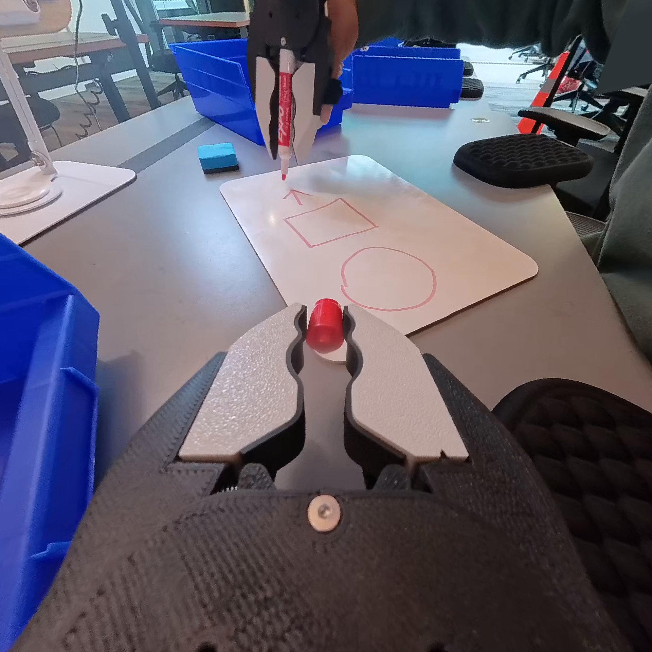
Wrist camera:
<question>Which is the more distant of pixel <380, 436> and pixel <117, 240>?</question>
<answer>Pixel <117, 240> is further away.</answer>
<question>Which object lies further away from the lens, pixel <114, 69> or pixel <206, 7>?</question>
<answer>That would be pixel <206, 7>.</answer>
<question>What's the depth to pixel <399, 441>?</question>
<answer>Approximately 6.7cm.</answer>
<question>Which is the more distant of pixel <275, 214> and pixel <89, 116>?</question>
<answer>Pixel <89, 116> is further.</answer>
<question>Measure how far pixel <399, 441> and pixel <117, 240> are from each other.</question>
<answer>Roughly 34.5cm in a straight line.</answer>
